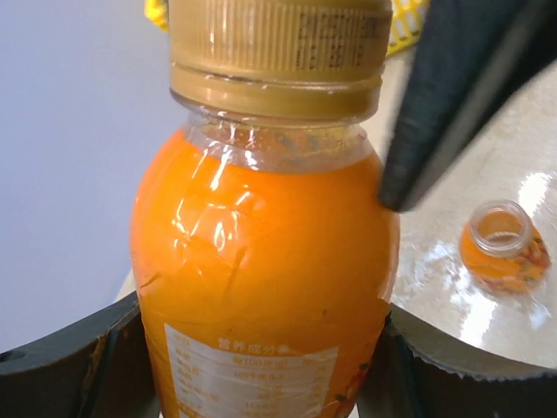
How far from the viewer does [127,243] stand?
0.650 meters

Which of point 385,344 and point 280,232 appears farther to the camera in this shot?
point 385,344

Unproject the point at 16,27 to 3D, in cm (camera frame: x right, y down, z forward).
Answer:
(-32.6, -22.5, 47.5)

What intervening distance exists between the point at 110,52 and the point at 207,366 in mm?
594

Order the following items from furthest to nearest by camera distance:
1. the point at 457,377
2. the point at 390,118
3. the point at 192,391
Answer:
1. the point at 390,118
2. the point at 192,391
3. the point at 457,377

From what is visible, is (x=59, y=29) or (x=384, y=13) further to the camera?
(x=59, y=29)

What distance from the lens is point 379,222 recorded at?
0.076 m

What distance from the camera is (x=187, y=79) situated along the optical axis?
2.50 inches

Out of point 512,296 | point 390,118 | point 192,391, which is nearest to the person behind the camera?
point 192,391

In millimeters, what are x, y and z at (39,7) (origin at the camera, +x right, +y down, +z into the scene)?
(-304, -256, 486)

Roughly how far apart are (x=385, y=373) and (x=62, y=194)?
585mm

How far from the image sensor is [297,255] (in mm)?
66

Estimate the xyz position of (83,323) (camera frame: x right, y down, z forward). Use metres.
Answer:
(-0.049, 0.028, 0.093)

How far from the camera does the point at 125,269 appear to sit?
65.8 centimetres

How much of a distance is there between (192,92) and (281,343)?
4.8 centimetres

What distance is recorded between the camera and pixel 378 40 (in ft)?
0.207

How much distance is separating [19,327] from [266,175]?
0.654 m

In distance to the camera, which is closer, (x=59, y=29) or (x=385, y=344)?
(x=385, y=344)

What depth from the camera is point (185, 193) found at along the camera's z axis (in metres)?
0.069

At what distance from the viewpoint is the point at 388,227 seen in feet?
0.259

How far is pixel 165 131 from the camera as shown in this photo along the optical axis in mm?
649

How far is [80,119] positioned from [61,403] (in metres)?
0.571

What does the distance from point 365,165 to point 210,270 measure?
3.7 cm
